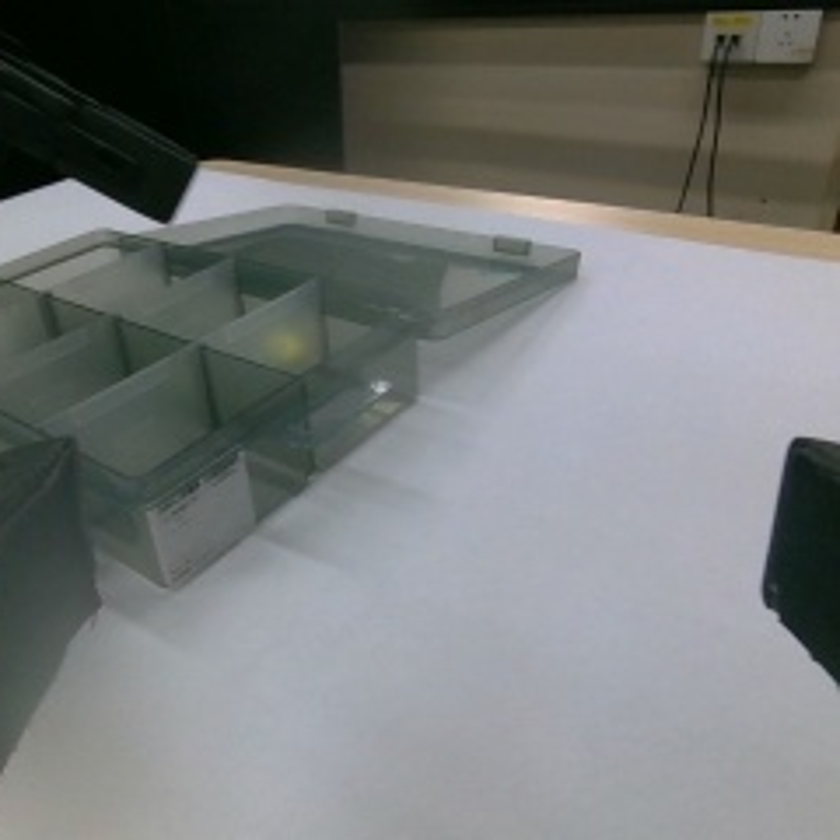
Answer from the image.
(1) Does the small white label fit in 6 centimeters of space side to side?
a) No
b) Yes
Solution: b) Yes
